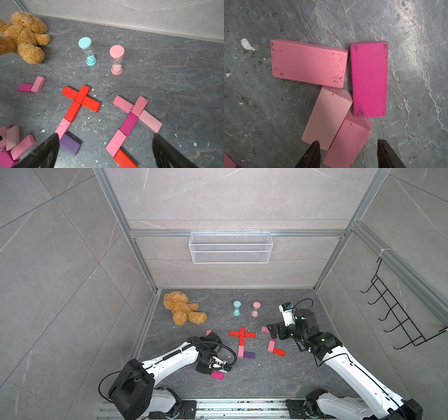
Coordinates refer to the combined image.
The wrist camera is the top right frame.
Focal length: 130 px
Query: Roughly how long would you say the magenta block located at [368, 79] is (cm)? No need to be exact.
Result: ~6 cm
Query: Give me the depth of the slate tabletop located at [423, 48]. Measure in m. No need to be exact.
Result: ~0.11 m
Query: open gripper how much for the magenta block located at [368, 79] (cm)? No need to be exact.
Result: ~3 cm
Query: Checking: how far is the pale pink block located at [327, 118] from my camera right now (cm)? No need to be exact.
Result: ~12 cm
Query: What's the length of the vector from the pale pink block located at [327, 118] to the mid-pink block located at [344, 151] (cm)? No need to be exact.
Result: ~4 cm
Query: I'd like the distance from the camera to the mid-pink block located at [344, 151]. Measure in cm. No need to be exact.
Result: ~13 cm
